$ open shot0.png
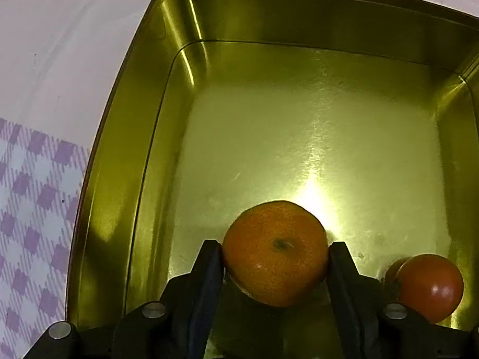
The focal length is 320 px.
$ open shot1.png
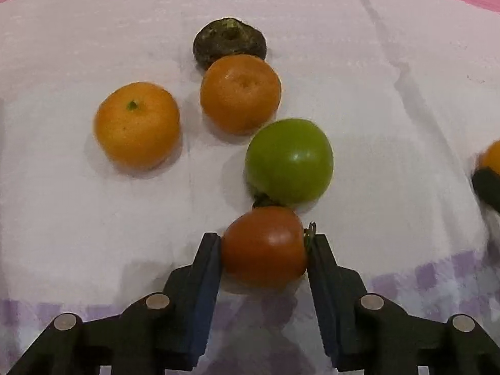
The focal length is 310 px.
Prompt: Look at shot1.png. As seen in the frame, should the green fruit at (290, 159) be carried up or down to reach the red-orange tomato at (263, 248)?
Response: Down.

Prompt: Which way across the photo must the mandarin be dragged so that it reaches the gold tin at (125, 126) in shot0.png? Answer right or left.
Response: Left.

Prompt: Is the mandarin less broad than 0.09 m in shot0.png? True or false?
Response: True.

